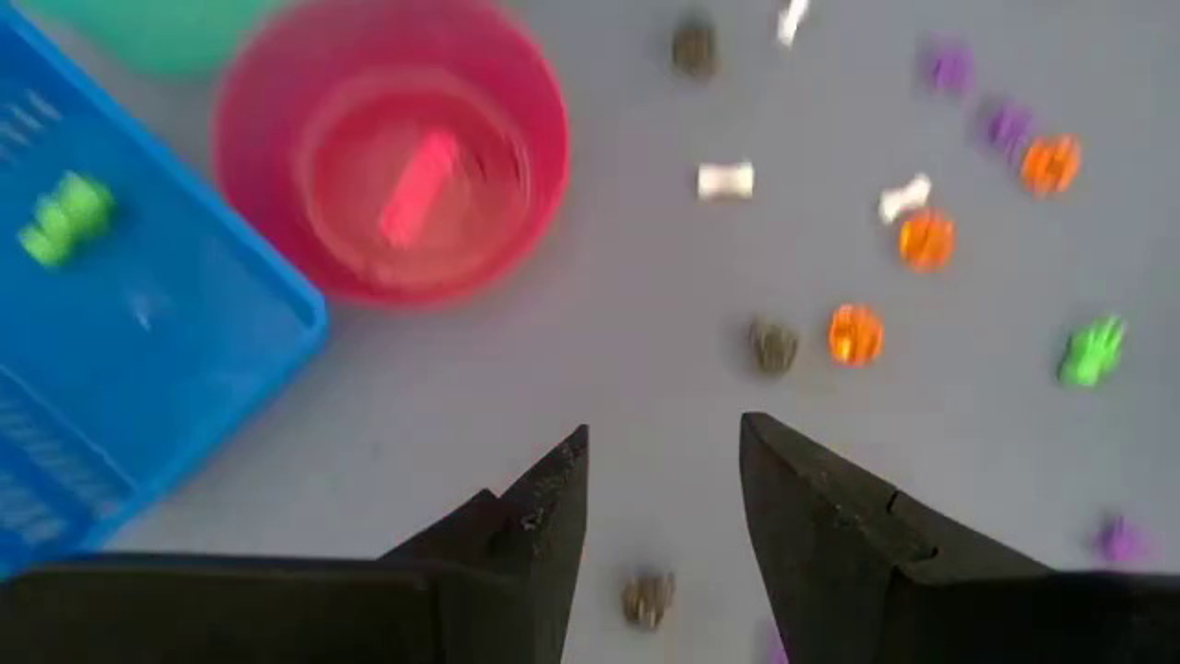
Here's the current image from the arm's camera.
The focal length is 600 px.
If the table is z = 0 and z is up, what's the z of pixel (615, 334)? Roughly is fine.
0 cm
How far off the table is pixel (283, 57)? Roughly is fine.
3 cm
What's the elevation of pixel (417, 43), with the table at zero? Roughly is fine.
2 cm
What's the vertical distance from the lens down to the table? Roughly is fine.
25 cm
